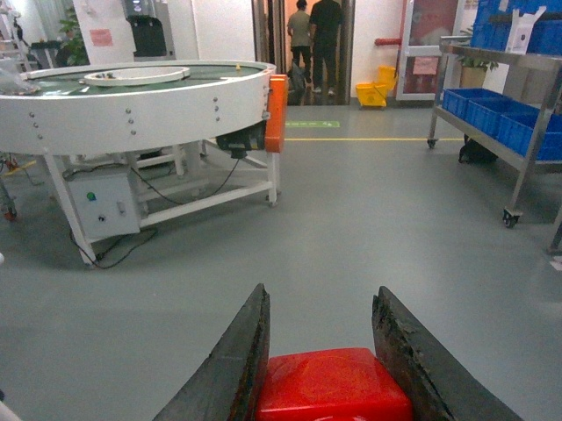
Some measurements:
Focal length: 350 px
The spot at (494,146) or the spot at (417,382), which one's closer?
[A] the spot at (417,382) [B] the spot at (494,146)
[A]
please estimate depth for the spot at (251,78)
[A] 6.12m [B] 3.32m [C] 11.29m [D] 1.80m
[D]
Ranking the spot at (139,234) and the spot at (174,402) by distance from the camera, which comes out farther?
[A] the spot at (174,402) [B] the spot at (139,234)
[B]
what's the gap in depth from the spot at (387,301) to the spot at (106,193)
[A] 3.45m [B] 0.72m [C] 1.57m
[C]
